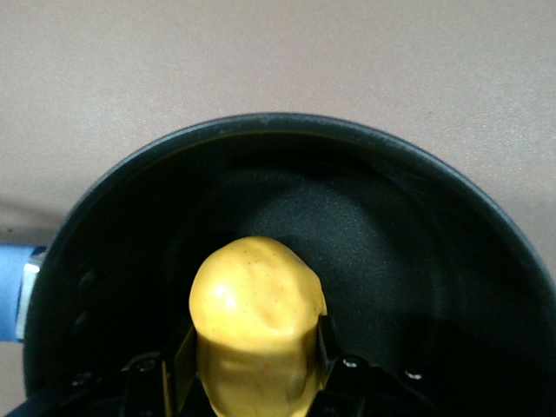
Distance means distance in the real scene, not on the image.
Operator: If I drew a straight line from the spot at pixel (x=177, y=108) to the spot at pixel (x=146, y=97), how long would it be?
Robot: 0.8 inches.
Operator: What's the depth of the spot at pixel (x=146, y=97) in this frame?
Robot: 7.3 inches.
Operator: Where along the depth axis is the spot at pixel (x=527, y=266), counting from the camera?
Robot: 3.4 inches.
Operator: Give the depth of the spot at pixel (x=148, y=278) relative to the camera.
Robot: 6.8 inches.
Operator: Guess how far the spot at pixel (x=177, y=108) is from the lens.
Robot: 7.2 inches.
